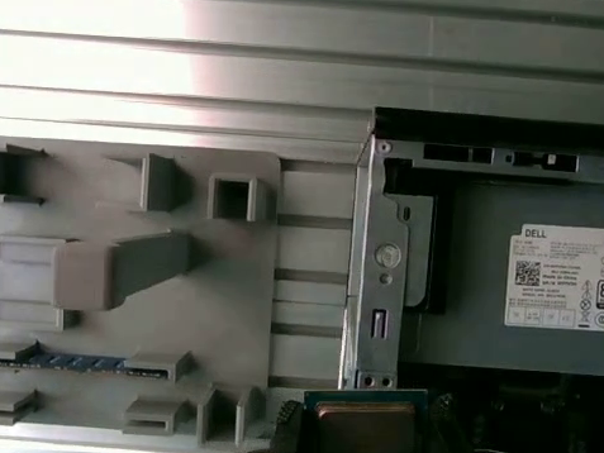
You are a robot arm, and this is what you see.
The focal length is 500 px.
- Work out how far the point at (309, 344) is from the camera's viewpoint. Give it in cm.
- Depth: 36.8 cm.
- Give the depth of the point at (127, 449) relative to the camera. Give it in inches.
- The point at (127, 449) sits about 14.9 in away.
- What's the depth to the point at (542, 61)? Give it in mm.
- Looks like 349 mm.
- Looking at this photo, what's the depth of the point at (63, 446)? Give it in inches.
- 15.1 in or so.
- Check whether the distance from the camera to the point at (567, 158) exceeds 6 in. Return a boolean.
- True
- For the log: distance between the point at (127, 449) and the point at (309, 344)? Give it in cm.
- The distance is about 15.7 cm.
